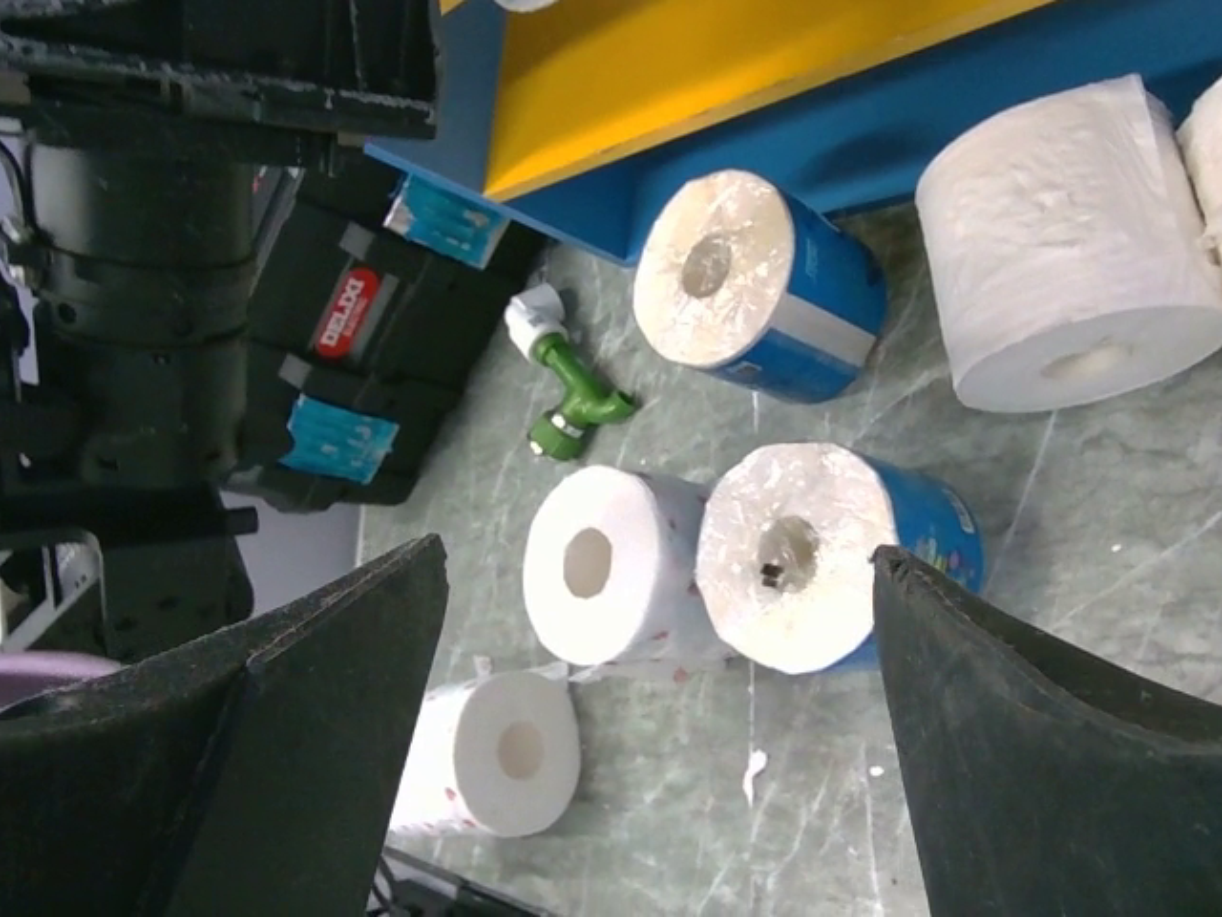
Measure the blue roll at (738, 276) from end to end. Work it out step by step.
Actual size: about 14.4 cm
Opposite edges: (645, 243), (881, 328)
Apparent size = sqrt((881 - 645)^2 + (328 - 243)^2) = 251 px
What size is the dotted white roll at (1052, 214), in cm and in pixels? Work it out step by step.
Actual size: about 13.8 cm
Opposite edges: (1021, 106), (1106, 396)
Apparent size = sqrt((1106 - 1021)^2 + (396 - 106)^2) = 302 px
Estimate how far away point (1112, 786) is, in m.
0.063
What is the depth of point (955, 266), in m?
0.355
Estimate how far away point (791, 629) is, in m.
0.376
